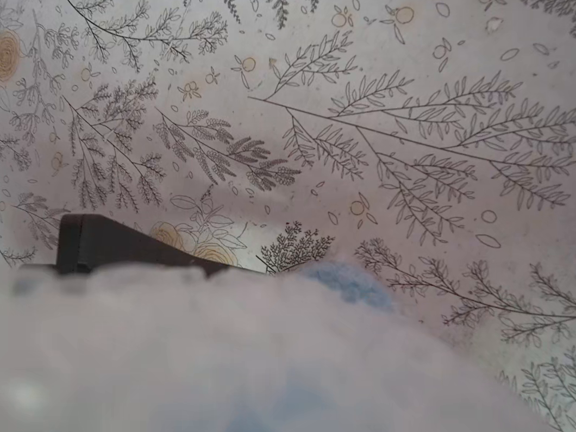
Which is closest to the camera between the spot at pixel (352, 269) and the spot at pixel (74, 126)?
The spot at pixel (352, 269)
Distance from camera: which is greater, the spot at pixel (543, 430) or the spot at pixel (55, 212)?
The spot at pixel (55, 212)
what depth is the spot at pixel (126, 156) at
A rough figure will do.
Around 26cm
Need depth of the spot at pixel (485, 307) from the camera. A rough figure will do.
Around 20cm
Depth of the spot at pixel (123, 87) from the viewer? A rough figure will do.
Around 26cm
